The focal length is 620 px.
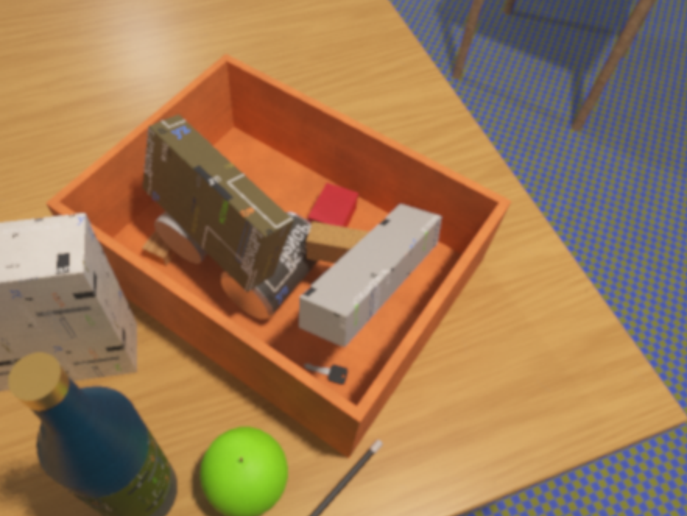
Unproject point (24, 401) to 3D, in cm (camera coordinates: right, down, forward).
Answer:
(-18.5, 8.3, 34.4)

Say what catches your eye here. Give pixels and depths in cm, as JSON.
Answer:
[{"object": "pencil", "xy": [335, 490], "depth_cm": 61.2}, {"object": "block", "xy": [334, 206], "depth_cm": 76.5}, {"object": "box", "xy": [331, 242], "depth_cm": 65.6}]

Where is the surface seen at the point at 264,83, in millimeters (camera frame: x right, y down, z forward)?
(-99, -217, 763)

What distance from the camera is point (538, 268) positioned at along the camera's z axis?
781 mm

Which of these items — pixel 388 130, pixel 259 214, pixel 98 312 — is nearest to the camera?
pixel 98 312

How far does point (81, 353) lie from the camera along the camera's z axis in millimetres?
604

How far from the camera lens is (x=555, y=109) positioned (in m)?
1.861

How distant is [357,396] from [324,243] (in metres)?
0.169

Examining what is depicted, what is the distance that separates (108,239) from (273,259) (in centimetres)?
17.1

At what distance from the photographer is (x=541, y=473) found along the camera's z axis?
645 millimetres

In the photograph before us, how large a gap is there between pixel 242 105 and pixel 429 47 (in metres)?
1.310

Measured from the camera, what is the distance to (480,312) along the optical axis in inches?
29.19

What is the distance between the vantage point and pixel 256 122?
832 millimetres

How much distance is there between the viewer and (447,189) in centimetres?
71.0

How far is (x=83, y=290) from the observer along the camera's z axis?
51.1 cm

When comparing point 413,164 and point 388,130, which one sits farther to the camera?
point 388,130

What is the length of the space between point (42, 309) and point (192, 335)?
17.5cm
